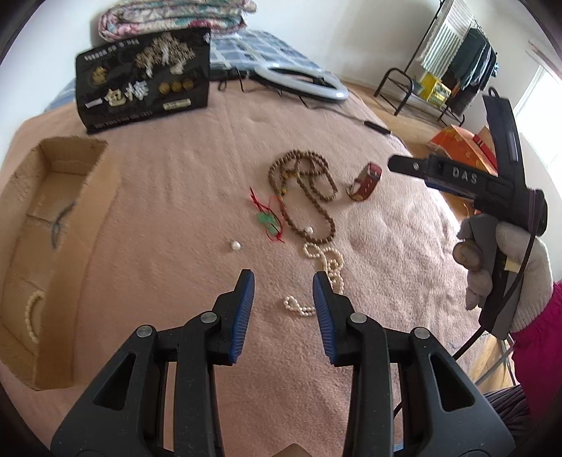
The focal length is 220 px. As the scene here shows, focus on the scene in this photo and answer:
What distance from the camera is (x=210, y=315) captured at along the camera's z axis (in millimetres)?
74

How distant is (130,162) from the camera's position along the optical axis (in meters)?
0.230

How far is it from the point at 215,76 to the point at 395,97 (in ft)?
7.281

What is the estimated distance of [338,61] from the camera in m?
1.469

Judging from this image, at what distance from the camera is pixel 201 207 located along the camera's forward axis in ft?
0.734

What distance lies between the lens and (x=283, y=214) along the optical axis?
0.243m

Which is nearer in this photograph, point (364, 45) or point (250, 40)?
point (250, 40)

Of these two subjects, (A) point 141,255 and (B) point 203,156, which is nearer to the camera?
(A) point 141,255

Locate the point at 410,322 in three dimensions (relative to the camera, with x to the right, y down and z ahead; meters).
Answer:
(0.157, 0.123, 0.212)

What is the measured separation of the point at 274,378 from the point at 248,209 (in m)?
0.175

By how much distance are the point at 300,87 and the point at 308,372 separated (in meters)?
0.483

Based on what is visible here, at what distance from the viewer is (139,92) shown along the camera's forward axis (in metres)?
0.242

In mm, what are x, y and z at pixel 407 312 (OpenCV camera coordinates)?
(155, 113, 219)

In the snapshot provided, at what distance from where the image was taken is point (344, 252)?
242mm

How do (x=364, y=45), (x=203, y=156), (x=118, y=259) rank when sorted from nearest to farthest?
1. (x=118, y=259)
2. (x=203, y=156)
3. (x=364, y=45)

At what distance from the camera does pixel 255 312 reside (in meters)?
0.181

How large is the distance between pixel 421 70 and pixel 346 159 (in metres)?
2.136
